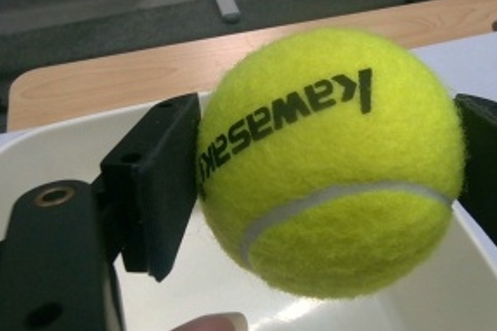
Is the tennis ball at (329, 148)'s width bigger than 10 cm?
nope
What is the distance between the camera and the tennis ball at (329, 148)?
7.8 cm
